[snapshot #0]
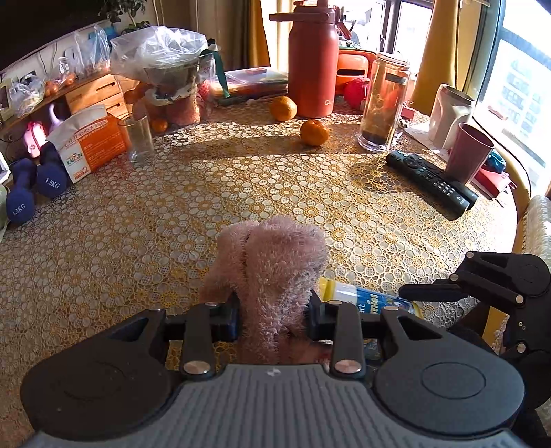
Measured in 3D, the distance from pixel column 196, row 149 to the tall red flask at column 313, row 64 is 27.7 cm.
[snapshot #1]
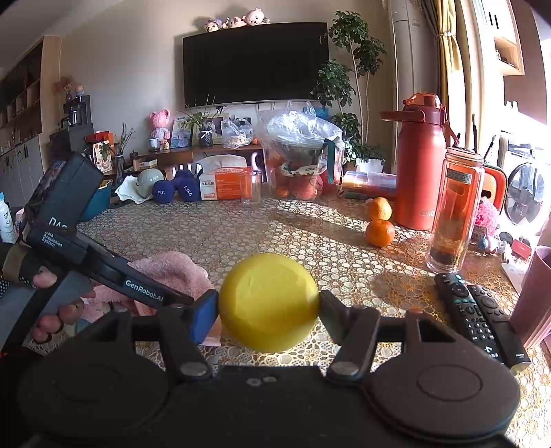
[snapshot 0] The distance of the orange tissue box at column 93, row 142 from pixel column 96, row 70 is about 134.1 cm.
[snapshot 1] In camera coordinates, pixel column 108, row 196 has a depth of 62.3 cm.
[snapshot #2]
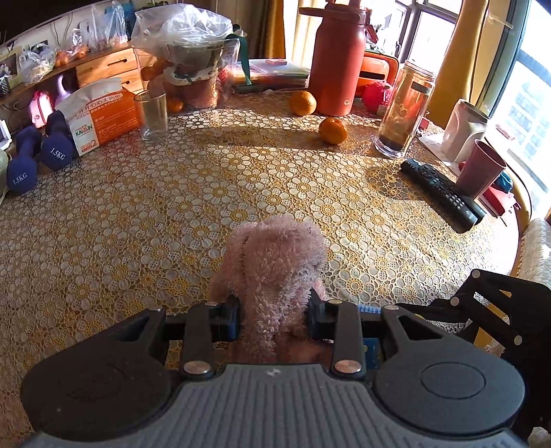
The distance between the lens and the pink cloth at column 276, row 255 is 11.6 cm.
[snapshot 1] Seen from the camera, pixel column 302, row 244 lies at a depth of 42.1 cm.
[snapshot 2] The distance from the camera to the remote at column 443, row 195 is 34.9 cm.
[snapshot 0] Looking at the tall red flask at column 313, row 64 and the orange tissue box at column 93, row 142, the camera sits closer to the orange tissue box.
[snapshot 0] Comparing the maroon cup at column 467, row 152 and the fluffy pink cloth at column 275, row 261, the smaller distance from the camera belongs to the fluffy pink cloth.
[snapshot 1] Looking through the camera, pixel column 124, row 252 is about 40.9 cm away.
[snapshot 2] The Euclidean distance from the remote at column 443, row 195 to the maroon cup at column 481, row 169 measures 9.7 cm.
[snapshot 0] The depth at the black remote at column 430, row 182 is 35.3 cm.
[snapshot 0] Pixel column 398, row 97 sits 33.8 cm from the camera.
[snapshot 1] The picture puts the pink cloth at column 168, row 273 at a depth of 26.3 cm.
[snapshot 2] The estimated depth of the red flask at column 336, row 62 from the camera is 40.7 cm.
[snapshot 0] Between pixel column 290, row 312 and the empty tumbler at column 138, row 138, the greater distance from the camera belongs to the empty tumbler at column 138, row 138.
